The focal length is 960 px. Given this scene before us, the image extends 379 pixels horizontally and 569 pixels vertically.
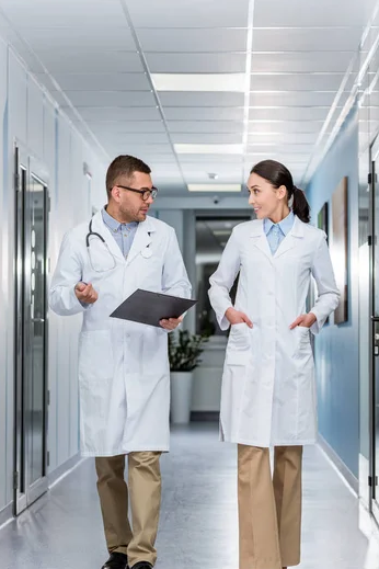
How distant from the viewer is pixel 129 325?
3.47 metres

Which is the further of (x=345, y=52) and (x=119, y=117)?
(x=119, y=117)

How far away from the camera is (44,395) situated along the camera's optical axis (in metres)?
5.88

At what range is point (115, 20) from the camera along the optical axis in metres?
4.65

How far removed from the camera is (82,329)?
11.7ft

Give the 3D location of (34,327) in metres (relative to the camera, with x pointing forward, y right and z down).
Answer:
(5.60, -0.90, 0.25)

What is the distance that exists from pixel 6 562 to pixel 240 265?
5.23 feet

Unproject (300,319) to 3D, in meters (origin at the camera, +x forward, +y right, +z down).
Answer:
(3.38, 0.39, 0.12)

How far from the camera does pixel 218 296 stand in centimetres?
351

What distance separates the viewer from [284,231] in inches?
138

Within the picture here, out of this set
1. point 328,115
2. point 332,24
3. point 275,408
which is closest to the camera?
point 275,408

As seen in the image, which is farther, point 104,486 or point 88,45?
point 88,45

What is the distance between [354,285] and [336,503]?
1.55 meters

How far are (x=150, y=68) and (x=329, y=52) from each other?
1.04 m

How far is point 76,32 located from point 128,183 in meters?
1.58

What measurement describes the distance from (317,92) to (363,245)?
126cm

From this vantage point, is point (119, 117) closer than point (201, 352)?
Yes

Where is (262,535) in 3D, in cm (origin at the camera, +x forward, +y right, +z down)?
(331, 25, 87)

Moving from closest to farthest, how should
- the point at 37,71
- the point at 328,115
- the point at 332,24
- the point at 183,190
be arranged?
the point at 332,24 → the point at 37,71 → the point at 328,115 → the point at 183,190

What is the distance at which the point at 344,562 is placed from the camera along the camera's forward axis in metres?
3.88

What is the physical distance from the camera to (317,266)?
3514 millimetres

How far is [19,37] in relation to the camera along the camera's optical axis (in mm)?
4900

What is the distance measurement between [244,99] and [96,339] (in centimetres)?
319
